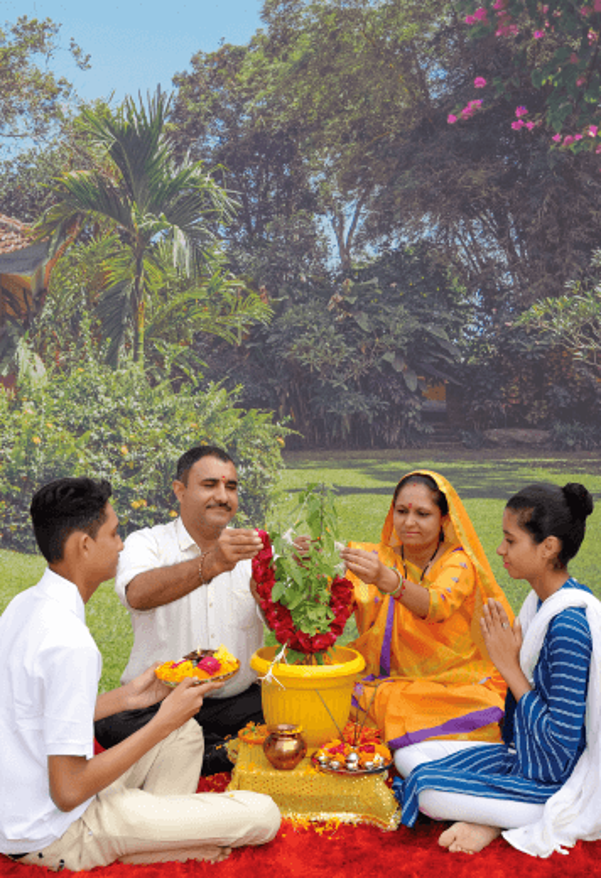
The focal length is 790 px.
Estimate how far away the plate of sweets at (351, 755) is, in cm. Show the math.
Edge pixels: (312, 755), (391, 758)
Real size ~ 29.7 cm
Apparent size = sqrt((391 - 312)**2 + (758 - 755)**2) = 79 px
Depth = focal length * real size / apparent size = 790 * 29.7 / 79 = 297.0 cm
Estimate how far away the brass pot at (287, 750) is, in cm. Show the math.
Edge pixels: (284, 724), (284, 770)
Real size ~ 16.9 cm
Apparent size = 770 - 724 = 46 px
Depth = focal length * real size / apparent size = 790 * 16.9 / 46 = 290.2 cm
